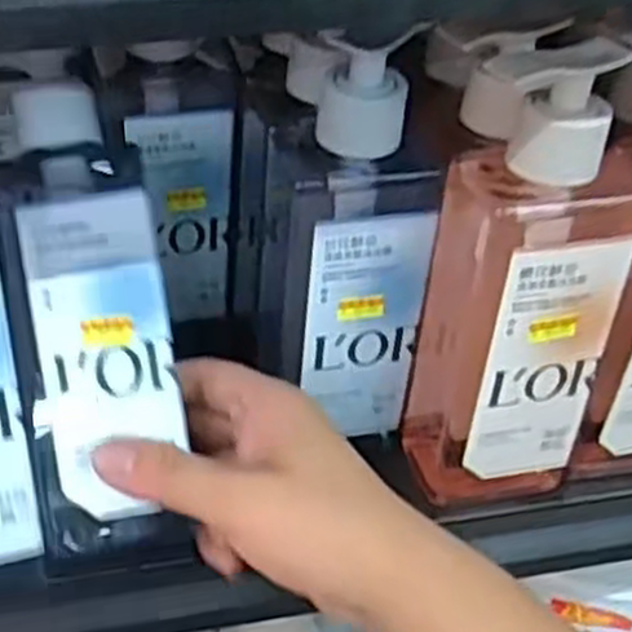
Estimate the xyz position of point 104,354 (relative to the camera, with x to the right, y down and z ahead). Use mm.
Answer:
(-89, 16, 410)

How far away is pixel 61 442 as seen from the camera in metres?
0.408

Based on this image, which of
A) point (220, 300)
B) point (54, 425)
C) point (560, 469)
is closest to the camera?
point (54, 425)

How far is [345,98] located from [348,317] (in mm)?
100

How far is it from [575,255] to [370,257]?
8.4 cm

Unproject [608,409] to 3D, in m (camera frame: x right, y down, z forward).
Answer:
(0.135, 0.044, 0.479)

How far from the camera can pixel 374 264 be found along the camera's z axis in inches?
17.30

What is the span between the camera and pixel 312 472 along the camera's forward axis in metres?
0.398

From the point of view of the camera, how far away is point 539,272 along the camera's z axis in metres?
0.411

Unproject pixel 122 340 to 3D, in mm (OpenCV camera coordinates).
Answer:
(-81, 10, 411)

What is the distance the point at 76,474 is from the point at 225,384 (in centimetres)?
7.7

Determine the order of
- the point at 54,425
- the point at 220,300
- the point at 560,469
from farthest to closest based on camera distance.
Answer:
1. the point at 220,300
2. the point at 560,469
3. the point at 54,425

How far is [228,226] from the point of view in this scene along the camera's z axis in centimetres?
53.6

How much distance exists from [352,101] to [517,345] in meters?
0.124

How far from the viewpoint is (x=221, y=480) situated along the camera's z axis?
0.394 meters

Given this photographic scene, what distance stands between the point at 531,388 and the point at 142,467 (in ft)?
0.580

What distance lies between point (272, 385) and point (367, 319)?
60mm

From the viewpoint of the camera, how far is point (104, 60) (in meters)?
0.481

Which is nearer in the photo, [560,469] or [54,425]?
[54,425]

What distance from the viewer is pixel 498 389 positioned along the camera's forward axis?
0.449 metres

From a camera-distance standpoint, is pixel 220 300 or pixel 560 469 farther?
pixel 220 300

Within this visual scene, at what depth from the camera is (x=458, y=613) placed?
0.364 m
